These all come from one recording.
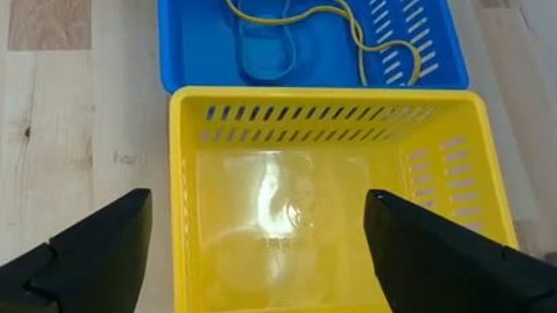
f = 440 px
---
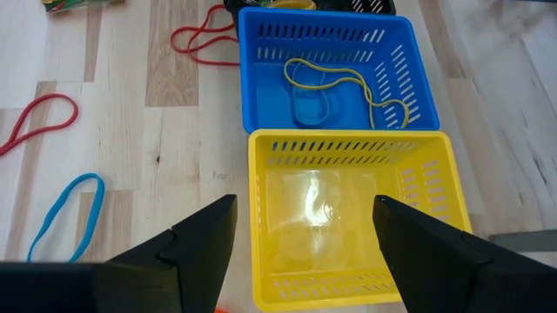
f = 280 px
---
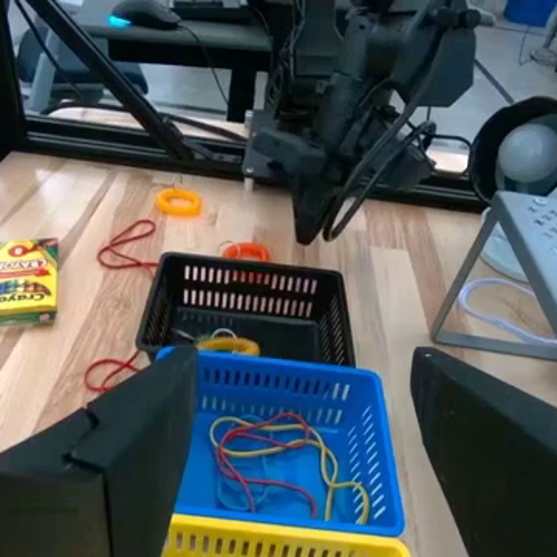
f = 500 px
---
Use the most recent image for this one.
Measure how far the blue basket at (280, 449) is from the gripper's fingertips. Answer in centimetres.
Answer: around 26.0 centimeters
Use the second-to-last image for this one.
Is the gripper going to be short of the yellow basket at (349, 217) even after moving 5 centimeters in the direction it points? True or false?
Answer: true
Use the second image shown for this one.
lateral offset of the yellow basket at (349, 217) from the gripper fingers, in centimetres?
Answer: right: 5.0 centimeters
